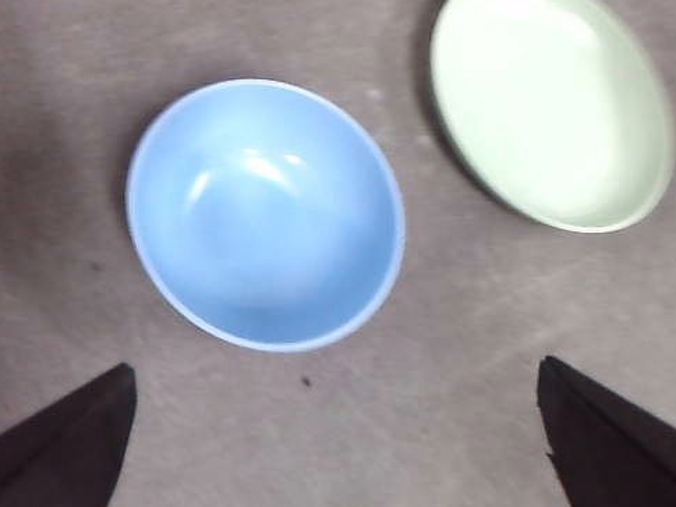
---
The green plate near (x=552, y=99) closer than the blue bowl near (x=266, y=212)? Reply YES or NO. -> NO
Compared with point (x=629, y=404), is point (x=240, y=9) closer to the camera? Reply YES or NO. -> NO
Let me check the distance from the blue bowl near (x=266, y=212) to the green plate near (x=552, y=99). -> 243 millimeters
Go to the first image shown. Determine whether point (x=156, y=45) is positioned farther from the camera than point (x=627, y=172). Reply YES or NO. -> NO
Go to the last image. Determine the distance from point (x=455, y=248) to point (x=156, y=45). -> 218 millimeters
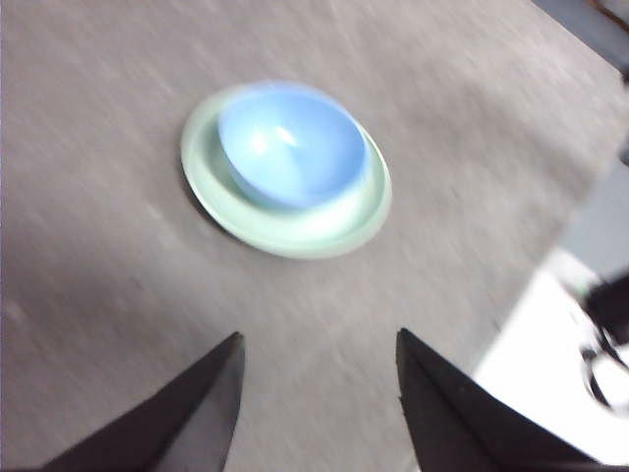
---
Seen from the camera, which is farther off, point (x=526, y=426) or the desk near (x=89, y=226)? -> the desk near (x=89, y=226)
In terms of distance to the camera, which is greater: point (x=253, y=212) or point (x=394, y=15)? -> point (x=394, y=15)
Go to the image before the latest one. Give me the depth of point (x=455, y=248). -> 403 millimeters
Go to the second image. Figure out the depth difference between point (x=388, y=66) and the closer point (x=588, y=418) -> 173 millimeters
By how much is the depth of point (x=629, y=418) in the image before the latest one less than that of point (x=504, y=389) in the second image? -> 304 millimeters
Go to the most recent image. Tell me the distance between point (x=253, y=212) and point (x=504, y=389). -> 276 millimeters
